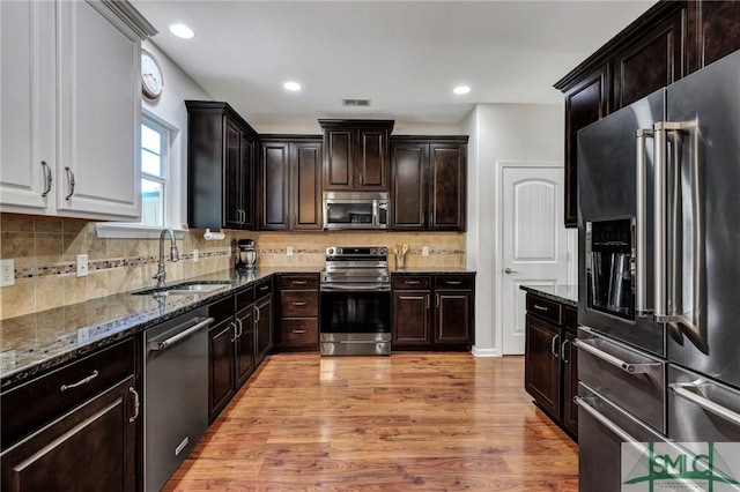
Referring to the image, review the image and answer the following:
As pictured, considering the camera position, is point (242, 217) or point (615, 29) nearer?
point (615, 29)

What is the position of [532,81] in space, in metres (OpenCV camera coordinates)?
(1.55, -1.58, 3.34)

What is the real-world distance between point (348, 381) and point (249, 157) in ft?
8.82

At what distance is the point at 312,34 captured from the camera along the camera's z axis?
2.54 m

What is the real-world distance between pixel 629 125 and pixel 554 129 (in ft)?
9.70

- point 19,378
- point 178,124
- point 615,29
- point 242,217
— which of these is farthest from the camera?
point 242,217

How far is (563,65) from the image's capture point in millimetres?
3041

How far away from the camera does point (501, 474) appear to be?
194cm

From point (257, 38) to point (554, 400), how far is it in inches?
130

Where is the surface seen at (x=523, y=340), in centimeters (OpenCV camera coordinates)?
(174, 107, 396)

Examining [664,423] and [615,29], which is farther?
[615,29]

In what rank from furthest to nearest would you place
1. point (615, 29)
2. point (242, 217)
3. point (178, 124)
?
point (242, 217) → point (178, 124) → point (615, 29)

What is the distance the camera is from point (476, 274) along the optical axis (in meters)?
3.93

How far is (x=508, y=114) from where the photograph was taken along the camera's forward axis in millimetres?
3916

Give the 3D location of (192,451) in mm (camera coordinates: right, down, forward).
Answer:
(-1071, 1239, 2105)

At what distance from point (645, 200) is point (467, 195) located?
3.06 m

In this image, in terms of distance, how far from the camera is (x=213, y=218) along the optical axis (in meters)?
3.22

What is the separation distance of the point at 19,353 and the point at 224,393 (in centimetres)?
162

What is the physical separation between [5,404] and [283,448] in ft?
5.07

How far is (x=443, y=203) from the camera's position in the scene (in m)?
4.29

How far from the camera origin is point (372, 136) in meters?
4.11

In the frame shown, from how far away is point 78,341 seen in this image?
123cm

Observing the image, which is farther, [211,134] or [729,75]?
[211,134]
